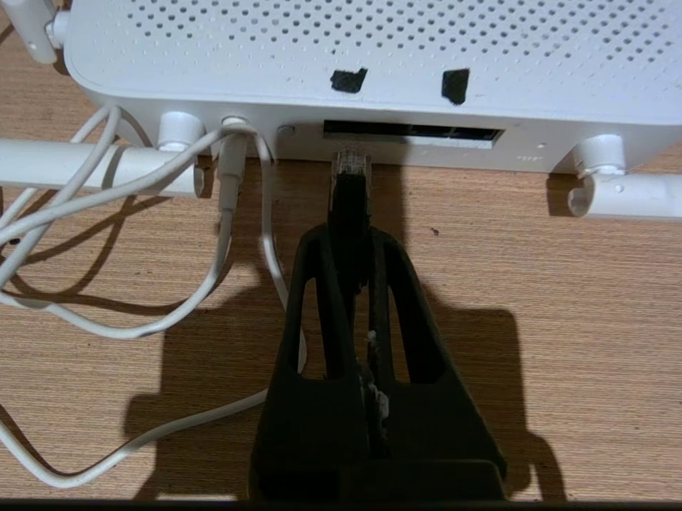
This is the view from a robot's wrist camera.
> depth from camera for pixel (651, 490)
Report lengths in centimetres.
Somewhere near 14.5 centimetres.
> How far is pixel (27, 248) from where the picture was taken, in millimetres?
Estimated at 102 millimetres.
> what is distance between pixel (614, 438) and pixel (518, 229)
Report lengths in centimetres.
roughly 7.3 centimetres
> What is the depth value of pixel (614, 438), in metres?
Pixel (614, 438) sits about 0.150 metres away.
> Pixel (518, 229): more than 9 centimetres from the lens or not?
yes
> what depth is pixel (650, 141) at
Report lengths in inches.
It's 6.0 inches away.
